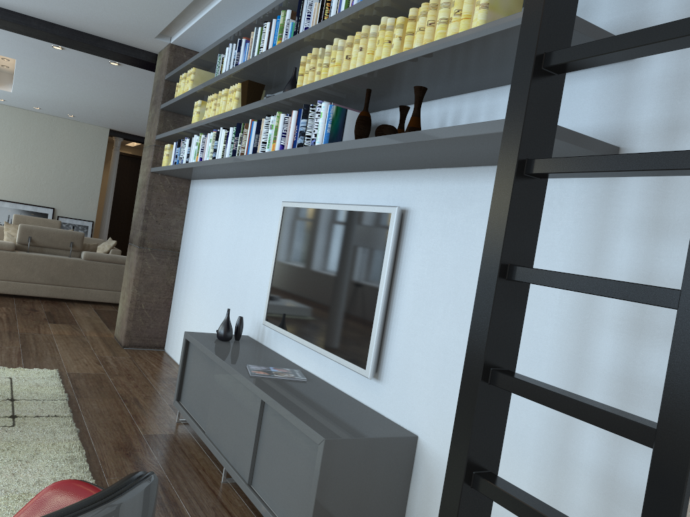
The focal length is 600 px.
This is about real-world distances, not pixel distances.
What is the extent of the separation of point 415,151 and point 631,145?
2.54 ft

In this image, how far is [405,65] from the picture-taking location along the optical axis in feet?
7.49

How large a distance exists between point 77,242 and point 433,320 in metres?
6.84

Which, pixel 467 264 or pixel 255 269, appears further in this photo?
pixel 255 269

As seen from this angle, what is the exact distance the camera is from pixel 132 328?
5.85m

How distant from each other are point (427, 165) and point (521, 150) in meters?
1.10

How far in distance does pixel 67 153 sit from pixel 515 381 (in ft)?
42.0

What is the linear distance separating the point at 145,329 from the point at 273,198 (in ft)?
8.44

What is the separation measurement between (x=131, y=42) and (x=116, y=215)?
10655 millimetres

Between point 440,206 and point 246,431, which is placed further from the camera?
point 246,431

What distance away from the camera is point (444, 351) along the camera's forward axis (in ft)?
7.98

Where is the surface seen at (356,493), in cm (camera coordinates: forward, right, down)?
(237, 5, 93)

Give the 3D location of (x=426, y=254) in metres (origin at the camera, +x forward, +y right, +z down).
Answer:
(2.61, 0.36, -0.02)

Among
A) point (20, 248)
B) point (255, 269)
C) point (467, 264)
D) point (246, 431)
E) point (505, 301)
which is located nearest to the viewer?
point (505, 301)

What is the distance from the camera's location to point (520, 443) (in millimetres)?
2040

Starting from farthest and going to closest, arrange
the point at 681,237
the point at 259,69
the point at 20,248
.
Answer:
the point at 20,248
the point at 259,69
the point at 681,237

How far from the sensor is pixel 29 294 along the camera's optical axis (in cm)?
767

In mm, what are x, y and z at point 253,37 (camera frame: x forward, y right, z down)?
(3840, -587, -1423)

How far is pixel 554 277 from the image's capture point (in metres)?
1.39

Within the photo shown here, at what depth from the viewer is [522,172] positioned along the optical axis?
4.93ft

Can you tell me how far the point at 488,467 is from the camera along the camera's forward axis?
1.55 metres

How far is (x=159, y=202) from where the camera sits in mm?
5860

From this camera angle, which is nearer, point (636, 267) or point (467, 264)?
point (636, 267)
